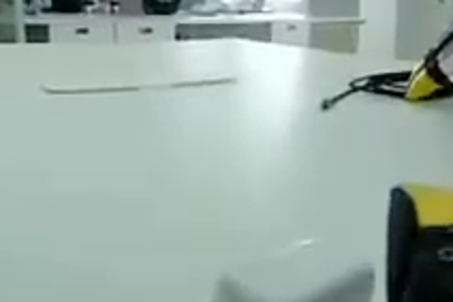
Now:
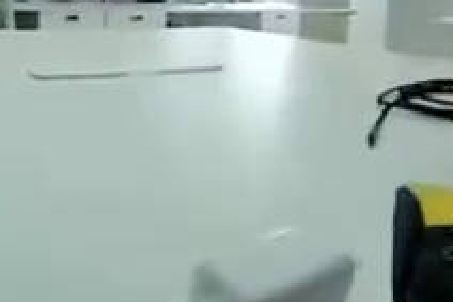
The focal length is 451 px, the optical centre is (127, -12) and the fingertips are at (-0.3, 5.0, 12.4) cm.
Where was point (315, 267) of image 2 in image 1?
[335, 278]
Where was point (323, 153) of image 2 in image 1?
[335, 163]
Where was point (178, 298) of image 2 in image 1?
out of view
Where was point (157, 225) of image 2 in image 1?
[173, 239]
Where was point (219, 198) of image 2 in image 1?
[233, 210]
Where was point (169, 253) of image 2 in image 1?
[187, 267]
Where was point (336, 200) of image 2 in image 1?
[348, 210]
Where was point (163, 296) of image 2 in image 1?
out of view
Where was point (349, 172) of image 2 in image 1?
[360, 181]
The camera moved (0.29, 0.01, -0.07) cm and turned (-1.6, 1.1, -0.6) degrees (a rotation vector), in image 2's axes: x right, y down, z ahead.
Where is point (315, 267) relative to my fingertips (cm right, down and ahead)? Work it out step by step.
In image 1: (335, 278)
Lens distortion: too large to triangulate
Depth by eye ≈ 11.1 cm
Right of the camera ≈ 5.8 cm
Down from the camera ≈ 8.6 cm
From the fingertips = (right, down, depth) - fingertips = (5.8, 8.6, 11.1) - (-0.3, 5.0, 12.4) = (6.1, 3.6, -1.3) cm
Between the fingers? no
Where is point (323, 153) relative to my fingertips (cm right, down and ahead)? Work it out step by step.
In image 1: (335, 163)
Lens distortion: too large to triangulate
Depth by eye ≈ 30.7 cm
Right of the camera ≈ 15.1 cm
Down from the camera ≈ 12.6 cm
From the fingertips = (right, down, depth) - fingertips = (15.1, 12.6, 30.7) - (-0.3, 5.0, 12.4) = (15.4, 7.6, 18.3) cm
Between the fingers? no
